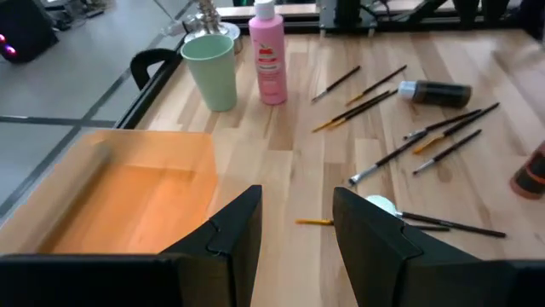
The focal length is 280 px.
Input: If the fingers spread to 100 millimeters, is the cup narrow enough for them?
Output: Yes
Input: To drag the white cap near <407, 85> across to the magenta bottle, does it go up or down in the image?
Output: Up
Input: The white cap near <407, 85> is the destination. Which way should the cup be pushed: left or right?
Output: Right
Input: Is the white cap near <407, 85> found to the left or right of the magenta bottle in this wrist-cam image?
Output: Right
